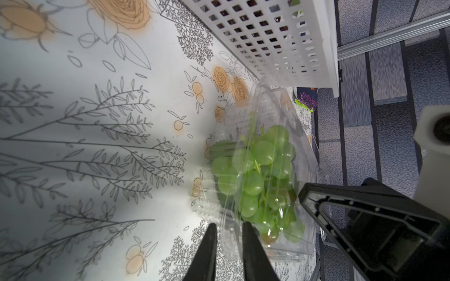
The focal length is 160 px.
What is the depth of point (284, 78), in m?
0.224
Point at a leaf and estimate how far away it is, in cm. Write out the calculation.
Location: (135, 55)
Edges: (126, 57), (139, 46)
Apparent span = √((139 - 126)² + (57 - 46)²) = 17 px
Actual span ≈ 1.2 cm
Depth = focal length · actual span / apparent span = 160 · 1.2 / 17 = 11.3 cm
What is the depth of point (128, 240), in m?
0.100
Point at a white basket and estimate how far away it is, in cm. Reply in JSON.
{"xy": [280, 37], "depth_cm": 14.4}
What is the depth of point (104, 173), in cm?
9.2
